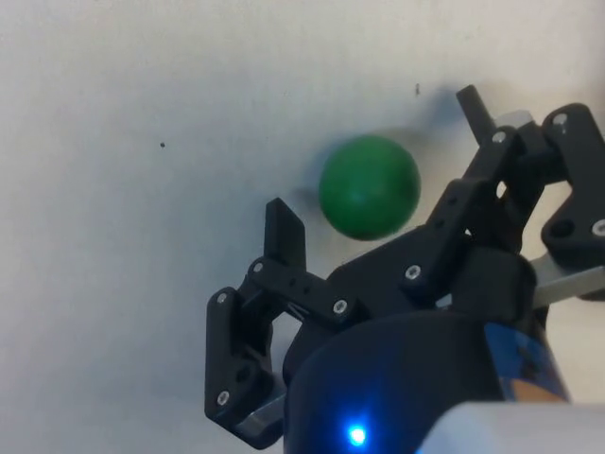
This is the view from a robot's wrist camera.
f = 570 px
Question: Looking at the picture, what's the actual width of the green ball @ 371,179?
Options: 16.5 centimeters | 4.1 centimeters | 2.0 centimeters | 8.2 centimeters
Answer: 4.1 centimeters

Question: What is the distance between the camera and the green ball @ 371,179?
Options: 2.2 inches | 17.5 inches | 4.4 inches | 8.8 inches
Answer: 8.8 inches

